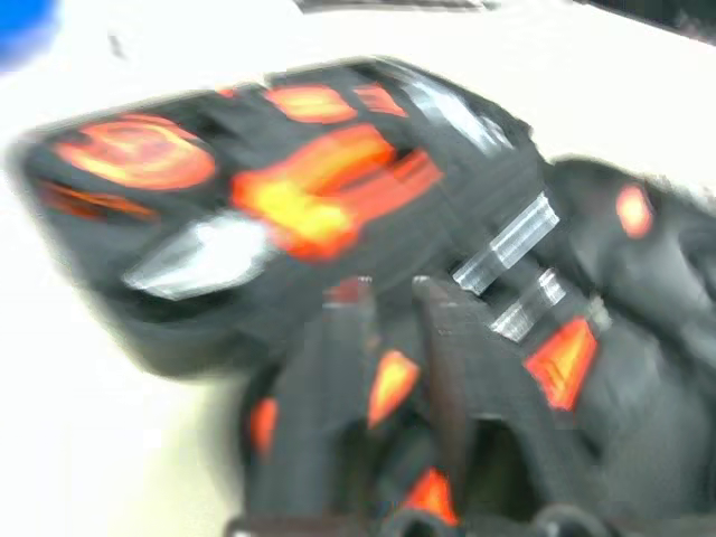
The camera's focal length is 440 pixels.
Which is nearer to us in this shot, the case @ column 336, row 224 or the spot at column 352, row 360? spot at column 352, row 360
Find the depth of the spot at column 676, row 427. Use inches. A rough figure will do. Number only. 6
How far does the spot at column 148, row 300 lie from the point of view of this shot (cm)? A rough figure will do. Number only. 14
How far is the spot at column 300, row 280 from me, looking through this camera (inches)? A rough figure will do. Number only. 6
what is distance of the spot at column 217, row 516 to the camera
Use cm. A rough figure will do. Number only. 11
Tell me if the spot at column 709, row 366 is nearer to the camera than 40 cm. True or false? true
